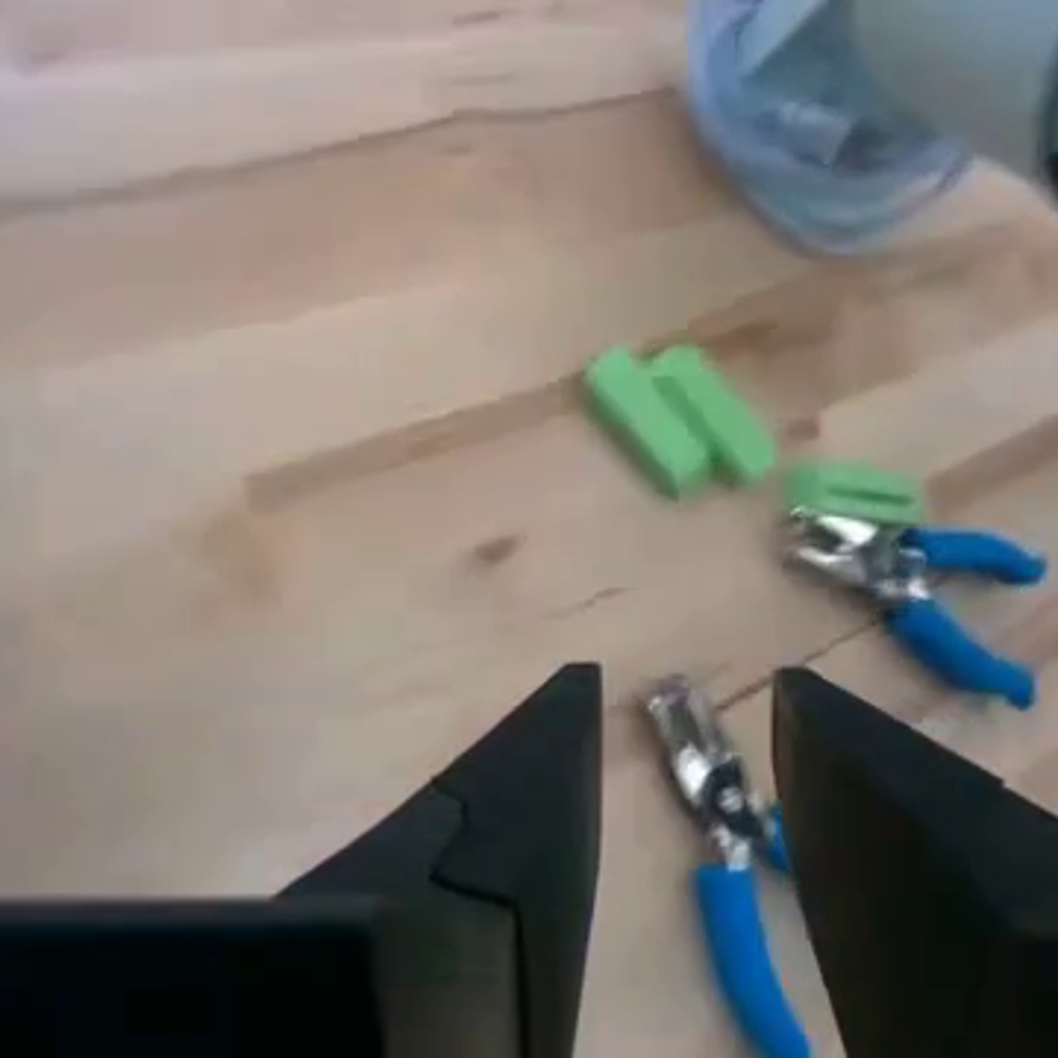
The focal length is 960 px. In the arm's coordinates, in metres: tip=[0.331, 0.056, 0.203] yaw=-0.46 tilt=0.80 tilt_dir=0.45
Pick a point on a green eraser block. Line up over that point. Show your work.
Green eraser block: at (742, 442)
Spot straight below the gripper: (273, 752)
Error right in the image ≈ 0.154 m
Error up in the image ≈ 0.114 m
Image right, in the arm's axes = (cos(yaw), sin(yaw)) = (cos(-0.46), sin(-0.46)) = (0.896, -0.444)
Image up, in the arm's axes = (-sin(yaw), cos(yaw)) = (0.444, 0.896)
Move = error right × image right + error up × image up = 0.154 × (0.896, -0.444) + 0.114 × (0.444, 0.896) = (0.189, 0.034) m
Goal = tip + move = (0.331, 0.056) + (0.189, 0.034) = (0.520, 0.090) m
Length of the move = √(0.189² + 0.034²) = 0.192 m
Lined up already (within 0.02 m)? 0.192 ≥ 0.02, so no
